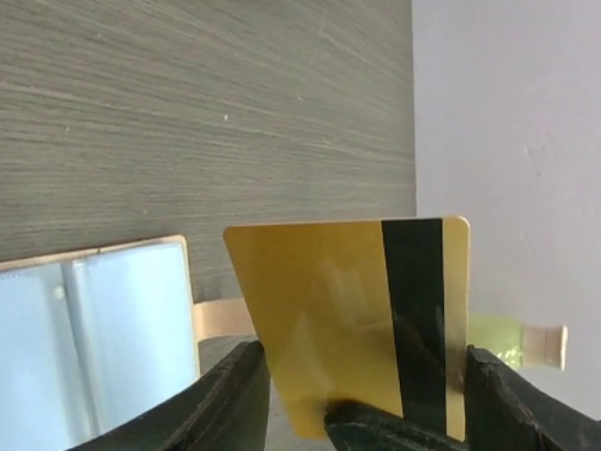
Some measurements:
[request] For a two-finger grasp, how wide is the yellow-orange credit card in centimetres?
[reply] 5.5 cm
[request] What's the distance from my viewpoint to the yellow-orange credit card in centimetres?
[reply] Approximately 13.8 cm.
